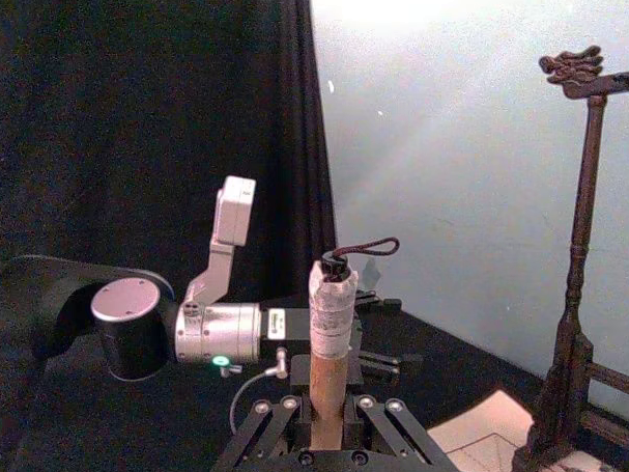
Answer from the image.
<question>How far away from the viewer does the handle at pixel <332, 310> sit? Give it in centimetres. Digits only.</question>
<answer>11.3</answer>
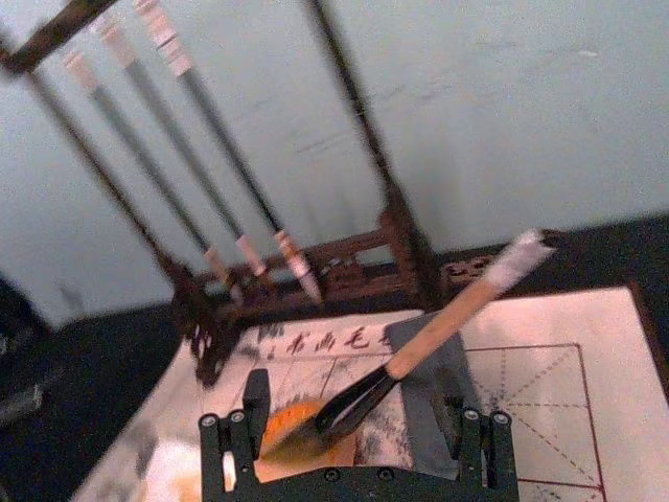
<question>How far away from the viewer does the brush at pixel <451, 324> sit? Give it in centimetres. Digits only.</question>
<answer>22.0</answer>
